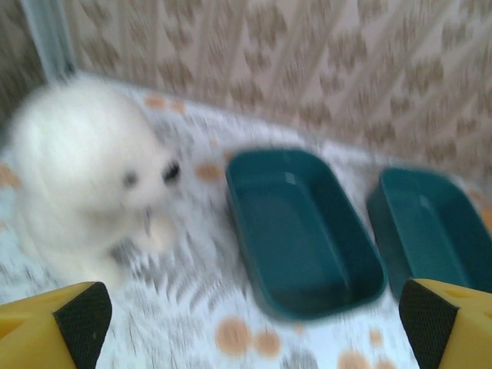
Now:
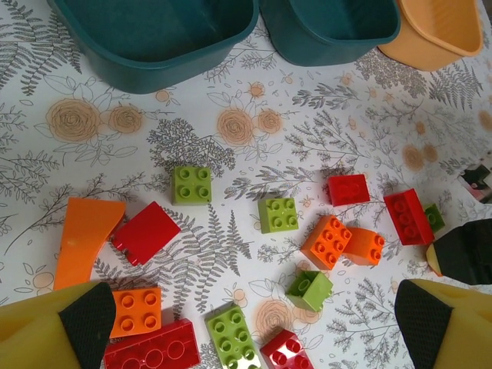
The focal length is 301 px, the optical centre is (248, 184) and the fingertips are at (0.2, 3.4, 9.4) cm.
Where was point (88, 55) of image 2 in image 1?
[254, 287]
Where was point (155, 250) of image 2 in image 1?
out of view
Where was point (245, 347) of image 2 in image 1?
out of view
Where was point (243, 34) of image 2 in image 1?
[371, 298]
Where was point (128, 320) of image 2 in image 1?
out of view
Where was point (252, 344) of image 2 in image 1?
out of view
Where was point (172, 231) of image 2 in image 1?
out of view
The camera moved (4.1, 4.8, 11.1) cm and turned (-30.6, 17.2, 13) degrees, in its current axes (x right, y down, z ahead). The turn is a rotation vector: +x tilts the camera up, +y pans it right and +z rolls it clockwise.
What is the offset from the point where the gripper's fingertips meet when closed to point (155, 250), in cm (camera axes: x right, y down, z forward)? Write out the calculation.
In image 1: out of view, so can't triangulate
Depth ≈ 22.5 cm
Right of the camera = (x - centre x) * depth / focal length = (155 - 248) * 22.5 / 301 = -7.0 cm
Down from the camera = (y - centre y) * depth / focal length = (250 - 184) * 22.5 / 301 = 4.9 cm
Offset = (right, down, depth) - fingertips = (-7.0, 4.9, 22.5) - (0.2, 3.4, 9.4) = (-7.2, 1.5, 13.1) cm
Would the fingertips close on that exact spot? no
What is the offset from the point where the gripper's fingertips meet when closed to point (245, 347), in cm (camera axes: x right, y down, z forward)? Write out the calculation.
In image 1: out of view, so can't triangulate
Depth ≈ 25.5 cm
Right of the camera ≈ -0.3 cm
Down from the camera ≈ 14.0 cm
Offset = (right, down, depth) - fingertips = (-0.3, 14.0, 25.5) - (0.2, 3.4, 9.4) = (-0.5, 10.6, 16.1) cm
Would the fingertips close on that exact spot? no
